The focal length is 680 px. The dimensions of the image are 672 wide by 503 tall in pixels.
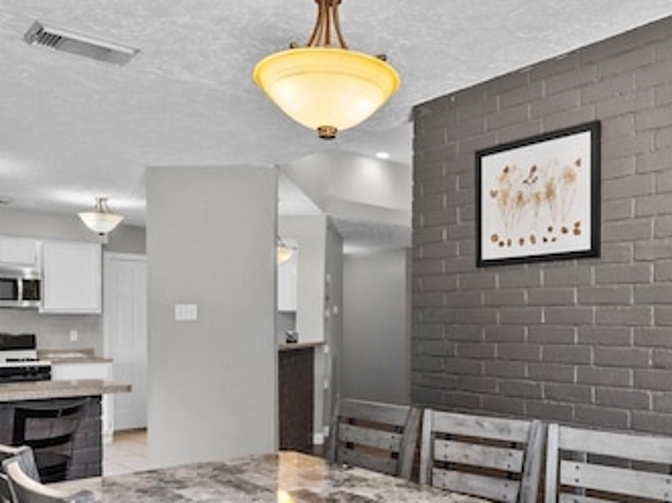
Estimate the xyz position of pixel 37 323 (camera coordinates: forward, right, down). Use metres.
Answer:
(7.22, -2.99, 0.76)

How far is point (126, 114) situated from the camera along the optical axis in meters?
4.00

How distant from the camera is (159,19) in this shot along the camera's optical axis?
2765mm

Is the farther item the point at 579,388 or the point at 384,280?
the point at 384,280

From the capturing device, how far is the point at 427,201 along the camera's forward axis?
3.45m

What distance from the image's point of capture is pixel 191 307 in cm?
493

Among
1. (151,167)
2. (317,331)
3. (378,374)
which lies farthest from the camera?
(378,374)

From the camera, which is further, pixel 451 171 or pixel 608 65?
pixel 451 171

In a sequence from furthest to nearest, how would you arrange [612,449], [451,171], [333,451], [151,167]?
[151,167], [451,171], [333,451], [612,449]

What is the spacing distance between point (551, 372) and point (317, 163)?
156 inches

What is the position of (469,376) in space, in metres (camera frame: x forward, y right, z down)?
(3.12, 0.63, 0.59)

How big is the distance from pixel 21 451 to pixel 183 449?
3412 millimetres

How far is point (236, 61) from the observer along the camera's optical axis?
3.16 metres

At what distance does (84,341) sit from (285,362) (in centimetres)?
286

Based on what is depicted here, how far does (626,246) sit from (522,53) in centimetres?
91

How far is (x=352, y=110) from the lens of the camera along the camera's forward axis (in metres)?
1.93

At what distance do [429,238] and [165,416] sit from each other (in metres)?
2.50

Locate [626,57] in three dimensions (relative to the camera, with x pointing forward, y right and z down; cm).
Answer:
(260, 111, -73)

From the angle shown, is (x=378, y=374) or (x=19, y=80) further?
(x=378, y=374)

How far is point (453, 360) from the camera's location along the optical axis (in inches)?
127

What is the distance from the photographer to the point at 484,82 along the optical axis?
320 centimetres

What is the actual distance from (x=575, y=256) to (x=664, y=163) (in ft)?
1.63

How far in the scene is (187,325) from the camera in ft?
16.2
